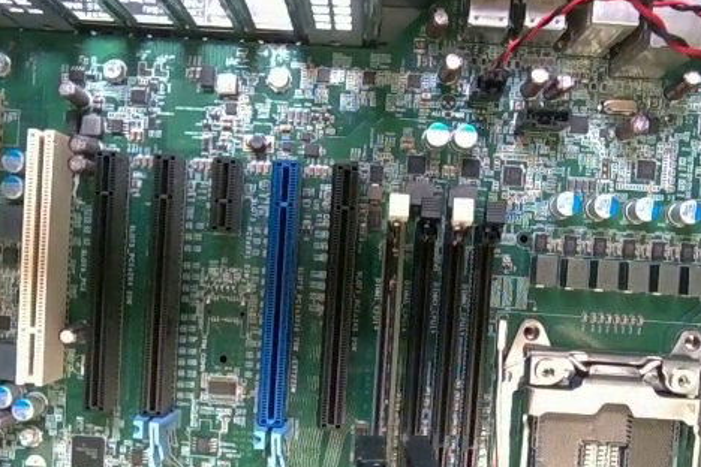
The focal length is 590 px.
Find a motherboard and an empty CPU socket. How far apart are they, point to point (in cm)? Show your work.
Motherboard: pixel (226, 310), depth ≈ 20.8 cm
Empty CPU socket: pixel (608, 445), depth ≈ 20.3 cm
Gap across the image ≈ 14.1 cm
Depth gap = 20.8 − 20.3 = 0.5 cm
Straight-line distance = √(gap across the image² + depth gap²) = √(14.1² + 0.5²) = 14.1 cm
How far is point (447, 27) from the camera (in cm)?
20.1
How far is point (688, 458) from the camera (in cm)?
20.3
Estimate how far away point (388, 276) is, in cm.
20.4
